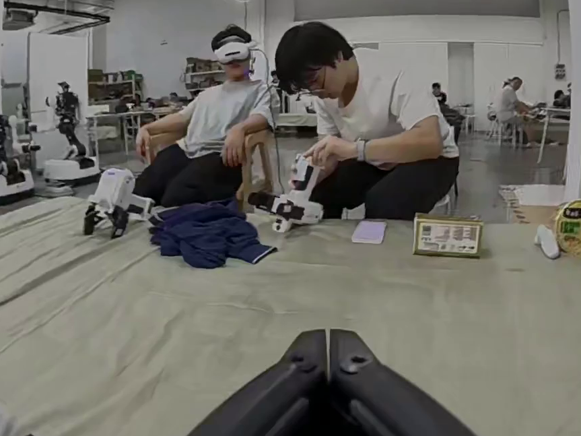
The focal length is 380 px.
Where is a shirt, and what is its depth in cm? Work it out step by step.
Pixel: (229, 102)
Opposite edges: (187, 129), (270, 101)
Size in the image = sqrt((270 - 187)^2 + (129 - 101)^2) = 88 px
Real size ≈ 41.7 cm
Depth = focal length * real size / size in the image = 380 * 41.7 / 88 = 180.1 cm
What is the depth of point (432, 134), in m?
1.125
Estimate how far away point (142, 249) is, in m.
0.866
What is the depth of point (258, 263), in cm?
80.6
